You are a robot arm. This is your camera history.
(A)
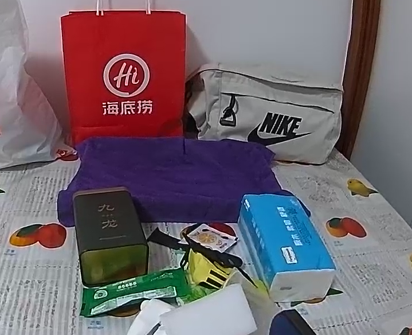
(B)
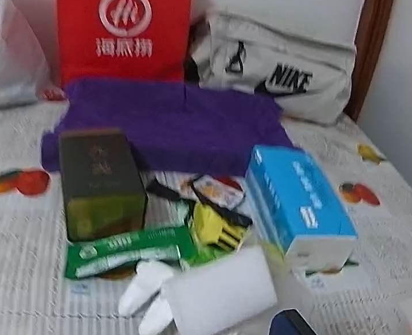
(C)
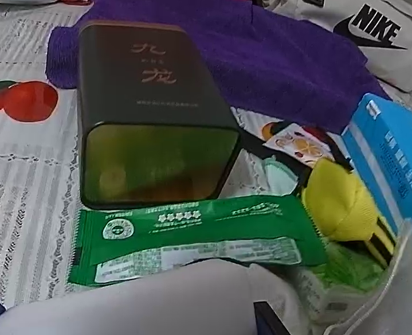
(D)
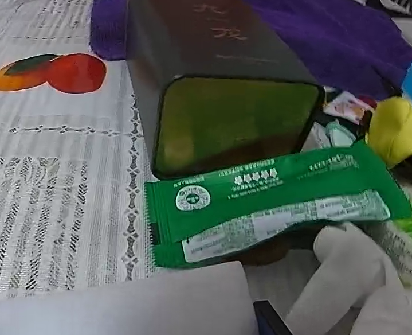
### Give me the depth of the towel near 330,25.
38.7 centimetres

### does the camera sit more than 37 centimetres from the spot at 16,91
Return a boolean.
false

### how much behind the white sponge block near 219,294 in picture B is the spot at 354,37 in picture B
58.7 centimetres

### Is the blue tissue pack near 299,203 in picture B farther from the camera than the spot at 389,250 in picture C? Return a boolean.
true

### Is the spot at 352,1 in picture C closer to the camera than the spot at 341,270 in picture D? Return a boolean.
false

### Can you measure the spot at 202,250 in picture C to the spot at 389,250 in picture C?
9.7 centimetres

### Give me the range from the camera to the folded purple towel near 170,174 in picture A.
62.7 centimetres

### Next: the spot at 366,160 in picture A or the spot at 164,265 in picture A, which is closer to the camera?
the spot at 164,265 in picture A

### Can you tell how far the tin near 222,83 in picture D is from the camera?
14.2 centimetres

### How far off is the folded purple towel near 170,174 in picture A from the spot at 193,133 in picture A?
19.7 centimetres

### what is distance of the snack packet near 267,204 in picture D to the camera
15.7 centimetres

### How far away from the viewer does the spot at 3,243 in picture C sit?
15.4 centimetres

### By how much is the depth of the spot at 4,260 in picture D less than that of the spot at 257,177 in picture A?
49.9 centimetres

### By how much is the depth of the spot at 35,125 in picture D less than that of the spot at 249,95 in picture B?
45.1 centimetres

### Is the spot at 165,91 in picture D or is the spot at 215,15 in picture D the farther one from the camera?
the spot at 215,15 in picture D

